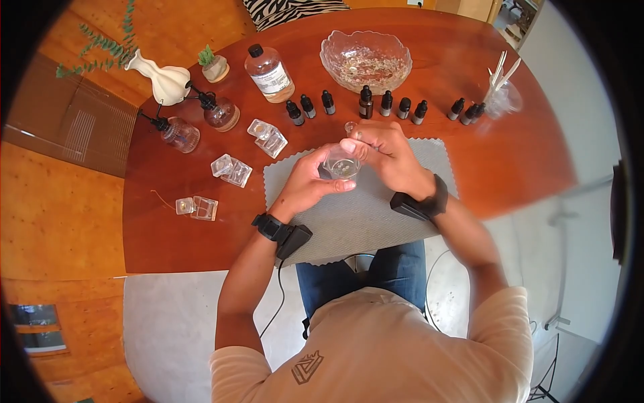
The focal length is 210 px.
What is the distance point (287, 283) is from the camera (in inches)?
44.31

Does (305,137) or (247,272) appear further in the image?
(305,137)

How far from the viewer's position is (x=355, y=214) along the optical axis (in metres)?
0.369

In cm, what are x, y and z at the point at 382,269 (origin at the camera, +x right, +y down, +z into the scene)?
(22.1, 17.6, 59.1)

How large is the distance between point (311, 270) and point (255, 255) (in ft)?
0.981

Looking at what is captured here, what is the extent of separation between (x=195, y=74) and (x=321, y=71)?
0.448 m

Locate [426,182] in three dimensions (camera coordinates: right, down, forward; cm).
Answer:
(15.6, -4.0, 24.6)

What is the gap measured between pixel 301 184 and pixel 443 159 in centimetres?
28.4

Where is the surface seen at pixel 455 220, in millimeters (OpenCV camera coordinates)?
(226, 14, 266)

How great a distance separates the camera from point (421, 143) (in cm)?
35.3

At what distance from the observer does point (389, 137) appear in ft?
0.699

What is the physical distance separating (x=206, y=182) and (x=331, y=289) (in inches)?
17.60

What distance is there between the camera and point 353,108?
410mm

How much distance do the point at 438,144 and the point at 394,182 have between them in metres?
0.209

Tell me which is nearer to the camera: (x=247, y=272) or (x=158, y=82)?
(x=247, y=272)

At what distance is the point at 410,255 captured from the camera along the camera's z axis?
0.562m

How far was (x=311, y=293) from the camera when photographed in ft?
1.940

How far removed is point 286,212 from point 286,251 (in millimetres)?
76

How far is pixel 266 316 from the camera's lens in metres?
1.128

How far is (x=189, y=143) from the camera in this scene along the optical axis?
18.24 inches
